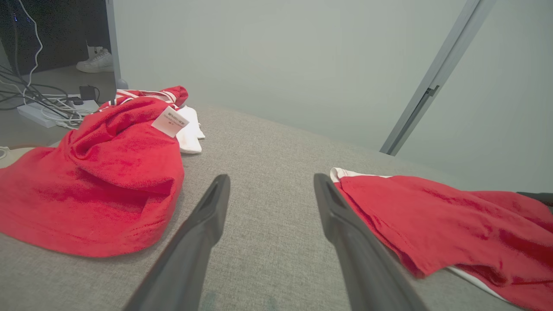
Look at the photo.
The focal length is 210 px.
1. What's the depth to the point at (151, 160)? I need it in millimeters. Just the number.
191
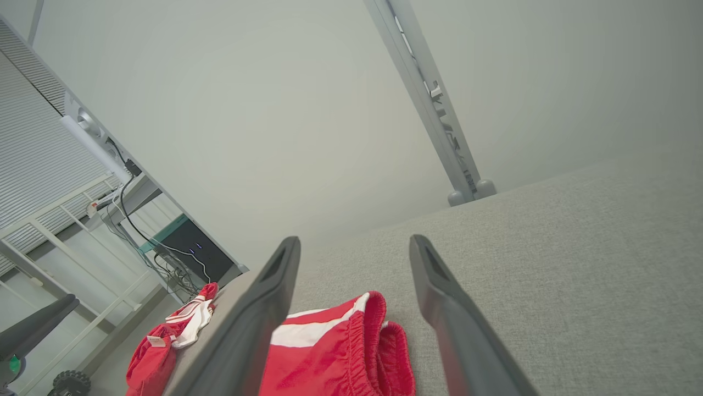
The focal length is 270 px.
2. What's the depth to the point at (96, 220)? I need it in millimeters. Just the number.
1411
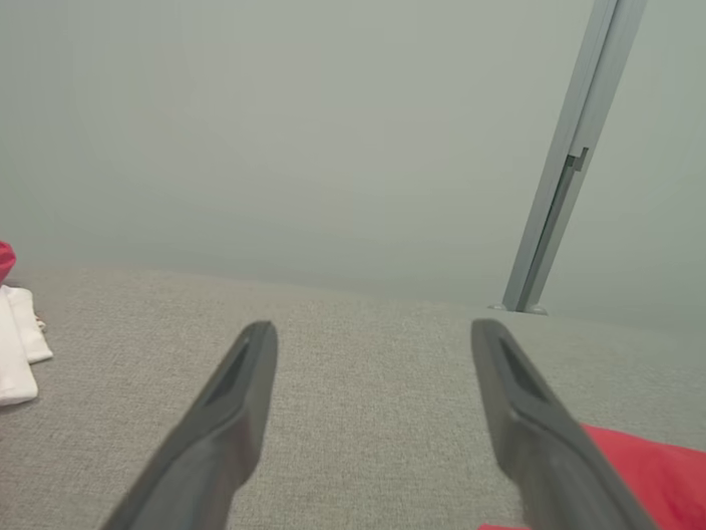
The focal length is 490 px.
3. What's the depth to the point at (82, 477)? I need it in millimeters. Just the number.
231
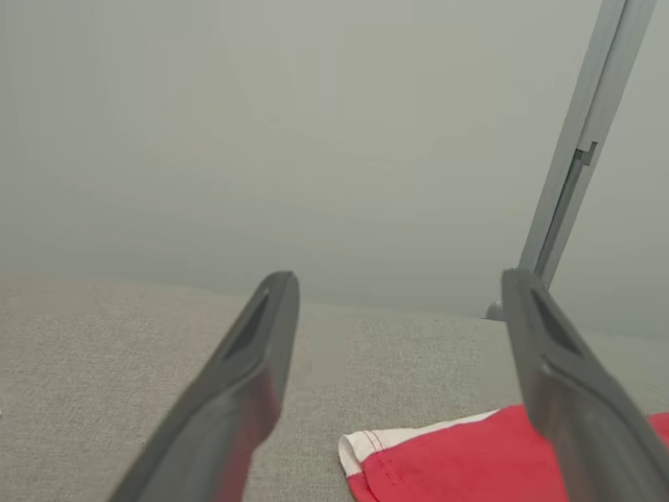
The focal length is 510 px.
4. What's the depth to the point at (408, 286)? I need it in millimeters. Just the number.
749
